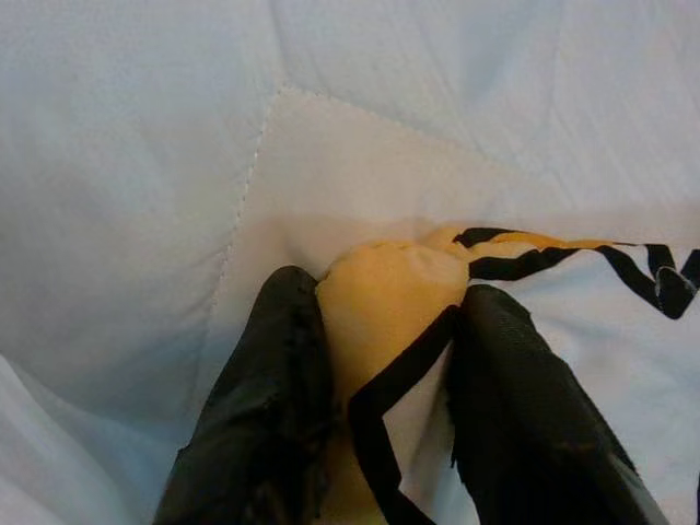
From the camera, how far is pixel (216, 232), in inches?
3.6 inches.
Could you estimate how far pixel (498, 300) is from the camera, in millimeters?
84 millimeters.
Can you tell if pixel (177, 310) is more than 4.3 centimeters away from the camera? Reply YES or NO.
YES.
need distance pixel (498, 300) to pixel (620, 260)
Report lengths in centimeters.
5.3 centimeters.
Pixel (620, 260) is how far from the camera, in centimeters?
11.5 centimeters.
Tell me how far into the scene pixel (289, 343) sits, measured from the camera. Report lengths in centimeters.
6.8 centimeters.
